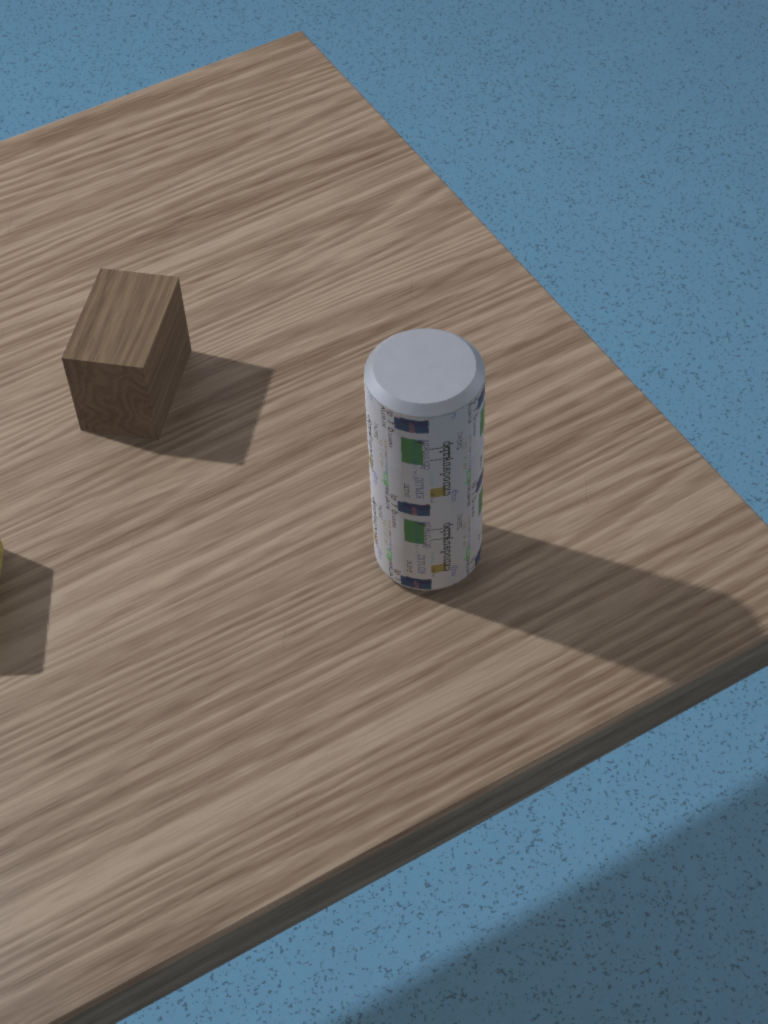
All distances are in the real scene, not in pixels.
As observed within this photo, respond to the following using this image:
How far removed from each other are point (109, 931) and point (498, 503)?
288 mm

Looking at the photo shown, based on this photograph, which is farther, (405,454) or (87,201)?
(87,201)

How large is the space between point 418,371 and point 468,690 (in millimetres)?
156

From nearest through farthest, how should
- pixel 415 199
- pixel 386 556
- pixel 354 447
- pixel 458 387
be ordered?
pixel 458 387
pixel 386 556
pixel 354 447
pixel 415 199

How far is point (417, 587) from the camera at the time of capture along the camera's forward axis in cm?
80.0

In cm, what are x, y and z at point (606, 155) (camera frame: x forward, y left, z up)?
(215.6, -29.1, 46.6)

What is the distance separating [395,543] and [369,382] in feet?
0.319

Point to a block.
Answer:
[128, 353]

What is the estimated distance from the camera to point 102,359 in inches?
32.86

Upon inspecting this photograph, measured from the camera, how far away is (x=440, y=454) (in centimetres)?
72.3

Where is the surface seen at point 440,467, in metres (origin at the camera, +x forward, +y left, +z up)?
(0.730, -0.025, 0.020)

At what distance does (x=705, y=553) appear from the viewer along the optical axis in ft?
2.673

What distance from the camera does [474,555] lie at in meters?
0.800

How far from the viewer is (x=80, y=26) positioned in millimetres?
2372

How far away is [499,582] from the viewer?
0.808 m

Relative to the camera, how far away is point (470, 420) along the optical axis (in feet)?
2.354

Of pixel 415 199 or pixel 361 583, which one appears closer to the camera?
pixel 361 583

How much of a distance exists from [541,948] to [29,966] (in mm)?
859
